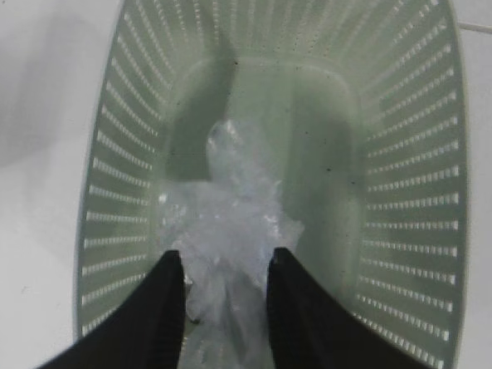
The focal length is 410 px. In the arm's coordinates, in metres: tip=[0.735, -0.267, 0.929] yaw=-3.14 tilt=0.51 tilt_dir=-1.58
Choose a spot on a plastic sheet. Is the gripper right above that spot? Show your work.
Plastic sheet: at (230, 217)
Going straight down, the gripper lands at: (218, 235)
Gap right in the image ~ 0.008 m
Gap up in the image ~ 0.011 m
Image right, in the arm's axes = (cos(yaw), sin(yaw)) = (cos(-3.14), sin(-3.14)) = (-1.000, -0.002)
Image up, in the arm's axes = (-sin(yaw), cos(yaw)) = (0.002, -1.000)
Move = gap right * image right + gap up * image up = 0.008 * (-1.000, -0.002) + 0.011 * (0.002, -1.000) = (-0.008, -0.011) m
Target = tip + move = (0.735, -0.267) + (-0.008, -0.011) = (0.727, -0.278) m
Distance to move = sqrt((-0.008)**2 + (-0.011)**2) = 0.014 m
Lined up (within 0.02 m)? 0.014 < 0.02, so yes
